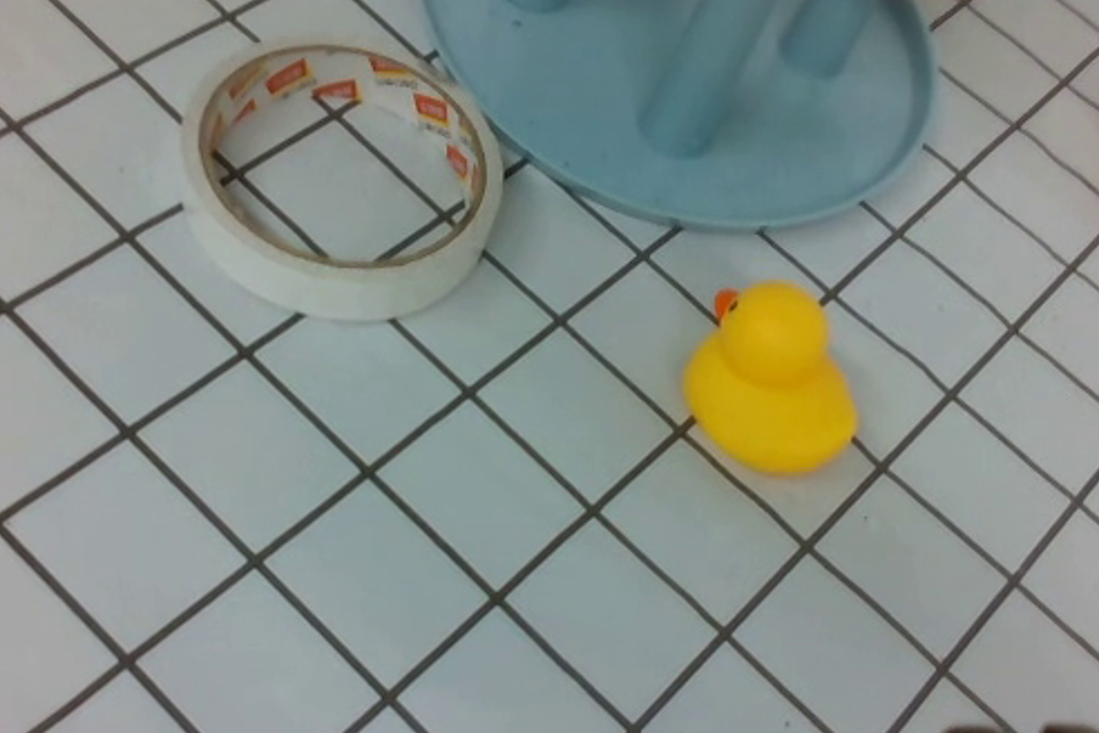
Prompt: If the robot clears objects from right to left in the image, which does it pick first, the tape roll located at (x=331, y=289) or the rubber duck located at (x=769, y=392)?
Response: The rubber duck

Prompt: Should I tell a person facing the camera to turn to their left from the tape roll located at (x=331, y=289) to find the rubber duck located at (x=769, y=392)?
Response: Yes

